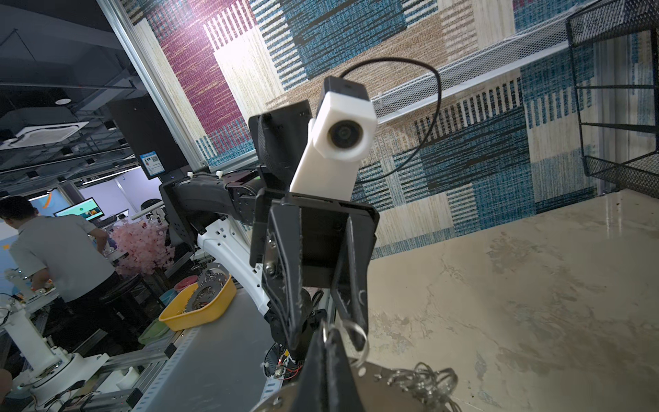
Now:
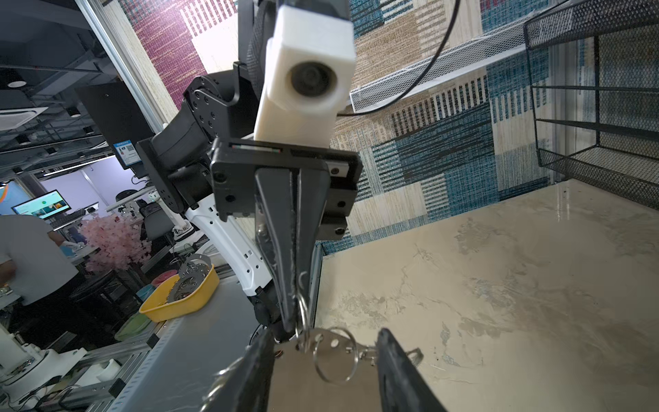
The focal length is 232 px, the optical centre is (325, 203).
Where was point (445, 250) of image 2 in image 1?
[476, 267]
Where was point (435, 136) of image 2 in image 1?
[463, 143]
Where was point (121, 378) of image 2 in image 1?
[138, 388]
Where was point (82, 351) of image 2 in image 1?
[105, 357]
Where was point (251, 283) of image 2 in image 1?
[262, 297]
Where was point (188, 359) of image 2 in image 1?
[203, 373]
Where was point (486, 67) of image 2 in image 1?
[520, 68]
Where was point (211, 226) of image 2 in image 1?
moved
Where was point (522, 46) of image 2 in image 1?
[563, 44]
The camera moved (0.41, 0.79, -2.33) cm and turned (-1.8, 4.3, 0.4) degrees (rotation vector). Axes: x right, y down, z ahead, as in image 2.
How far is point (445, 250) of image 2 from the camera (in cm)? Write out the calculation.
Same point in image 1: (476, 267)
Lens distortion: small
Without the rotation = (476, 267) rotated by (1.8, -4.3, -0.4) degrees = (452, 256)
Disparity in x = 452 - 445 = 7 px, too small to triangulate
Depth by eye ≈ 56.5 cm
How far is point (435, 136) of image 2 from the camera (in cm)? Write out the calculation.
Same point in image 1: (463, 143)
Lens distortion: small
Without the rotation = (463, 143) rotated by (1.8, -4.3, -0.4) degrees = (441, 137)
Disparity in x = 441 - 435 = 6 px, too small to triangulate
Depth by eye ≈ 65.0 cm
